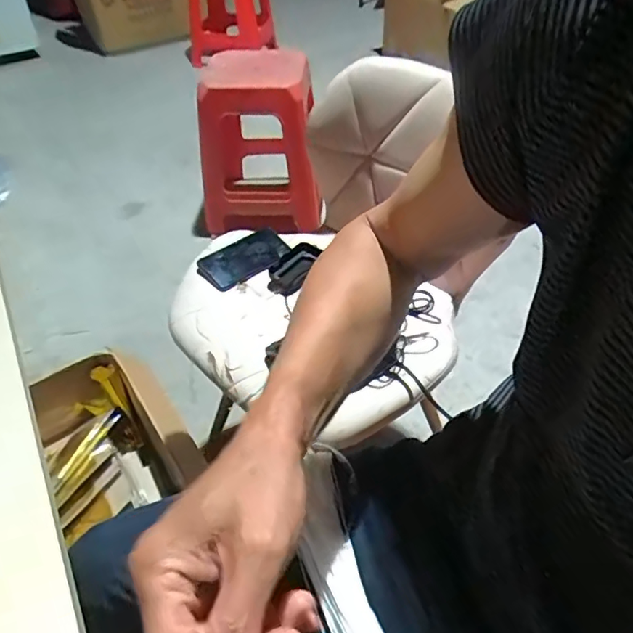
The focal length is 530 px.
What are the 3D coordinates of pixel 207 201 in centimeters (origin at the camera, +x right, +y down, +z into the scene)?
(-33.5, -35.5, 164.8)

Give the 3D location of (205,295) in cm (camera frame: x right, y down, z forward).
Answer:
(-18.1, -3.4, 87.2)

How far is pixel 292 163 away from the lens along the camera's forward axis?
1.63 m

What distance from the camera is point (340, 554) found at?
0.45 meters

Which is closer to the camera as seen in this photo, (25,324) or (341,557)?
(341,557)

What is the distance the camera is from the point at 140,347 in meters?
1.37

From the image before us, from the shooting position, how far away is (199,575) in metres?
0.24

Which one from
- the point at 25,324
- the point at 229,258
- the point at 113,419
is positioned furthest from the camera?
the point at 25,324

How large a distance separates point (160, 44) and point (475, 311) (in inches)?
79.48

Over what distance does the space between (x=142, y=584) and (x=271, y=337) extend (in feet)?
1.90

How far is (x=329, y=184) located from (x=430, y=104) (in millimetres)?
215

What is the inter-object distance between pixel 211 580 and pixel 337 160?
2.533 ft

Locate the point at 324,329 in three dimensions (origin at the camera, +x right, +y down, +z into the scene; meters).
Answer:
(0.006, 0.009, 0.368)

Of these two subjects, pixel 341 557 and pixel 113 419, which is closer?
pixel 341 557

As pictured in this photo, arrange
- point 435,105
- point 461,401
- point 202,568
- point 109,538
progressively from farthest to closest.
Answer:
point 461,401
point 435,105
point 109,538
point 202,568

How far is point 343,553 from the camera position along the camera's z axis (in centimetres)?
44.5

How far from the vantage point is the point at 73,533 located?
95.5 cm

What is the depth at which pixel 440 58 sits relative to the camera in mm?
1967

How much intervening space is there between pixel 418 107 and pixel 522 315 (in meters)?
0.76

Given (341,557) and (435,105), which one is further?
(435,105)

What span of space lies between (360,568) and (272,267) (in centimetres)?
57.4

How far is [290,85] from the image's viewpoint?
4.663ft

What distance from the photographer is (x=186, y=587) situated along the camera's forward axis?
23.3cm
